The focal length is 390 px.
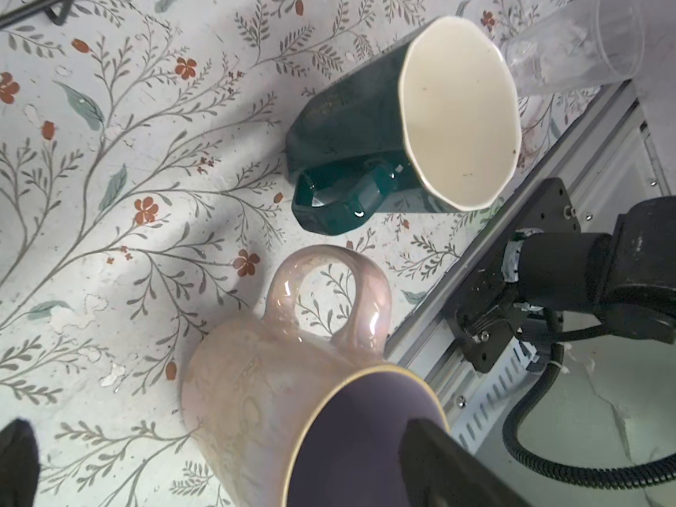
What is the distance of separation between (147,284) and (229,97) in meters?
0.124

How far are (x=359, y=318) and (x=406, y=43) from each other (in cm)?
11.4

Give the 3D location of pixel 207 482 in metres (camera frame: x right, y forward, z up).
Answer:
(-0.082, 0.239, -0.133)

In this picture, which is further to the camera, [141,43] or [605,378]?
[605,378]

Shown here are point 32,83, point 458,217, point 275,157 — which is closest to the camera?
point 32,83

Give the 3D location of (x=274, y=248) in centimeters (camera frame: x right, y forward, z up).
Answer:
(-4.5, 26.5, 0.3)

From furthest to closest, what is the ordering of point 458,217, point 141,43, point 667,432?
1. point 667,432
2. point 458,217
3. point 141,43

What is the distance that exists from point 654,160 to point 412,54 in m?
0.550

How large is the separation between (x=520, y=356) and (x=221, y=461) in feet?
1.115

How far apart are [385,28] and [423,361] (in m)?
0.256

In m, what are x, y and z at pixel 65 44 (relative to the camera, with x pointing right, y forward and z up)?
(-0.147, 0.175, 0.108)

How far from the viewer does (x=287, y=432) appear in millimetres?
144

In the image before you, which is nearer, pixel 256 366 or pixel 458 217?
pixel 256 366

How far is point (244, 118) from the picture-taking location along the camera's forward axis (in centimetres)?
24.7

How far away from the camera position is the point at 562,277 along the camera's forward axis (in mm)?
379

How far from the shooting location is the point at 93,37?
18.4 cm

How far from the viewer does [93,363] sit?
0.192 meters

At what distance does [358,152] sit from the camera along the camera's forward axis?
0.196 meters

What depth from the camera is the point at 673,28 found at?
1.744 feet

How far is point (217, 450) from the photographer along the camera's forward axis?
181 millimetres

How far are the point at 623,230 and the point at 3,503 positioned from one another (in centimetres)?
39.6

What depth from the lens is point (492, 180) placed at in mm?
214

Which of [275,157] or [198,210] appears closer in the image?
[198,210]
